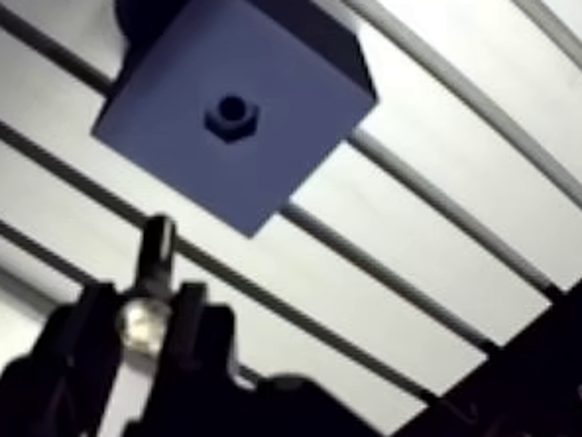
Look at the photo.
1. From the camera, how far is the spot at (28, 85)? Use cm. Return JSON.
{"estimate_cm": 32.8}
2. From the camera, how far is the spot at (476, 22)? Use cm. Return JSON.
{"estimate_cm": 31.7}
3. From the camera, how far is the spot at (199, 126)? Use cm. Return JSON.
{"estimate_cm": 26.4}
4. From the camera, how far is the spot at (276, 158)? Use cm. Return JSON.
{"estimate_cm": 27.2}
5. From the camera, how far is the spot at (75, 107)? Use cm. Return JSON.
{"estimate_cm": 33.5}
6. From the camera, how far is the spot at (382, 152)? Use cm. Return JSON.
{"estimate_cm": 35.9}
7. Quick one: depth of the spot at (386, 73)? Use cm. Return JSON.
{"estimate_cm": 33.0}
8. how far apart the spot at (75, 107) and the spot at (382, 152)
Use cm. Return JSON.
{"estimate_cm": 14.6}
